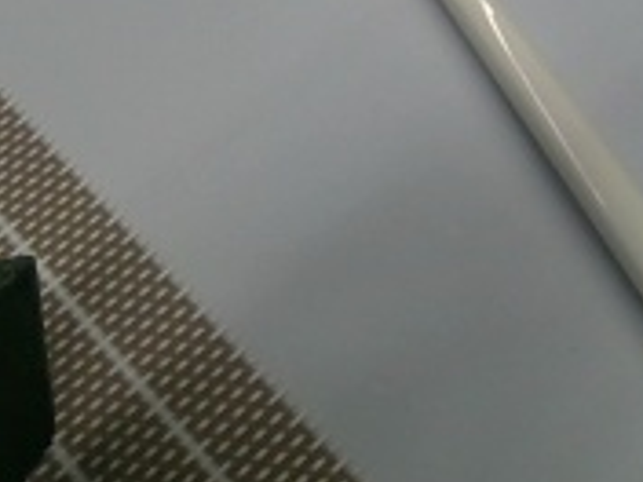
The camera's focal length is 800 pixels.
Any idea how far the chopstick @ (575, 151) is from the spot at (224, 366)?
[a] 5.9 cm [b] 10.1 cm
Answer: a
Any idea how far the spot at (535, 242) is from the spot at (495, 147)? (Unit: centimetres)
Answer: 1.6 cm
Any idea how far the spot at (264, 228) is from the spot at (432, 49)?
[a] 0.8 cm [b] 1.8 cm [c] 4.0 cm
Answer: c
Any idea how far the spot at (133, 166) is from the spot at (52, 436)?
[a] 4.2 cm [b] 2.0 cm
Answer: a
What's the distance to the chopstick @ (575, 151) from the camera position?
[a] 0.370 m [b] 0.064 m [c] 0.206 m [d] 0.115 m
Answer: d
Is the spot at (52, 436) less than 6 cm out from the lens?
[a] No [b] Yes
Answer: a
